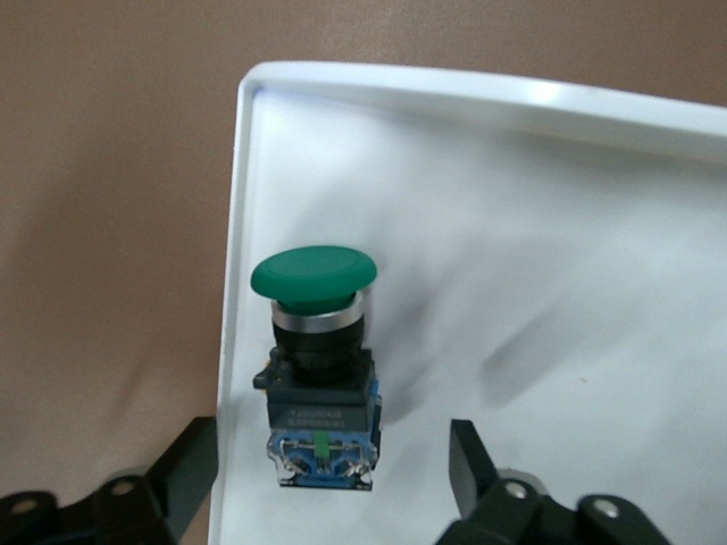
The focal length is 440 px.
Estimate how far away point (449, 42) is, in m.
0.20
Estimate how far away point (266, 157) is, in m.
0.19
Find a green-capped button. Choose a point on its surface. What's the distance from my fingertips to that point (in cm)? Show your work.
Where the fingertips would meet: pixel (337, 434), depth ≈ 16.4 cm
Green-capped button: pixel (312, 278), depth ≈ 16.2 cm
Ahead = object depth - fingertip depth = 16.2 - 16.4 = -0.2 cm
Right of the fingertips ≈ -0.9 cm
Down from the fingertips ≈ -5.8 cm
Distance = sqrt(ahead^2 + right^2 + down^2) = sqrt((-0.2)^2 + (-0.9)^2 + (-5.8)^2) = 5.9 cm
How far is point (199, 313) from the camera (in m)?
0.25
